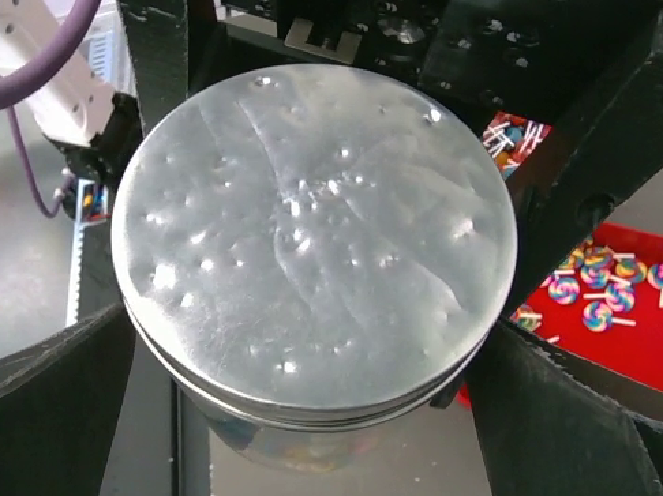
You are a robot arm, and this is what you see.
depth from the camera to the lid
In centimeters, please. 10
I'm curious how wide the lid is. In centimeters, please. 8
